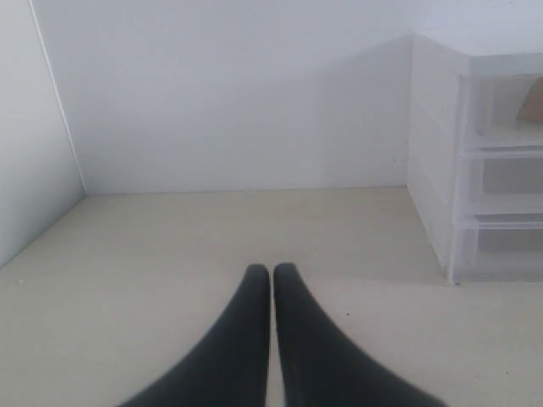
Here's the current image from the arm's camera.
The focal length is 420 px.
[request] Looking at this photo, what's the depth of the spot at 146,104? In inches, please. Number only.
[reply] 23.2
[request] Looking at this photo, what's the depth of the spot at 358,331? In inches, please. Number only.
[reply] 14.1
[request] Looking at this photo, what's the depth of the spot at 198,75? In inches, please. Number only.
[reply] 22.2
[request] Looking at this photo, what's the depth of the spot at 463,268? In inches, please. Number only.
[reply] 15.6
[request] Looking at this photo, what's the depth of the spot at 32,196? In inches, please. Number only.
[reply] 22.0
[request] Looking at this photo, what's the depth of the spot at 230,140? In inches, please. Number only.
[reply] 23.5
